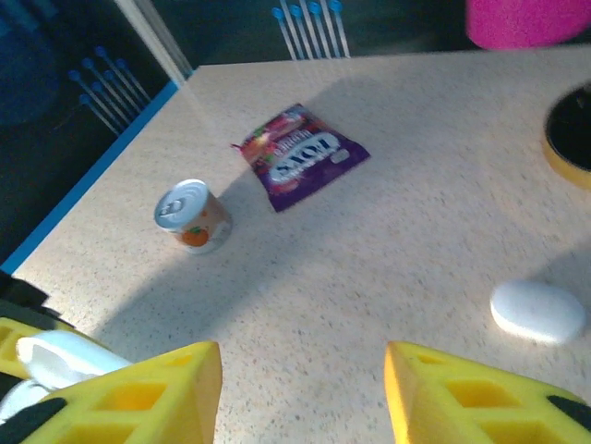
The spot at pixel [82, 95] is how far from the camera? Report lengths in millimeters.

Approximately 696 millimeters.

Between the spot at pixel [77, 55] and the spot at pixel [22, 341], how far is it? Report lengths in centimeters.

~72.4 centimeters

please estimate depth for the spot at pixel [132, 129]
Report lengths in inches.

About 30.3 inches.

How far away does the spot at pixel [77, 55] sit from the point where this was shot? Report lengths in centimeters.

67.6 centimeters.

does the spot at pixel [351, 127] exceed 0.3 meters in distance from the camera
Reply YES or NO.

YES

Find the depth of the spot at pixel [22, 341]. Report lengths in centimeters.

Maybe 13.4 centimeters.

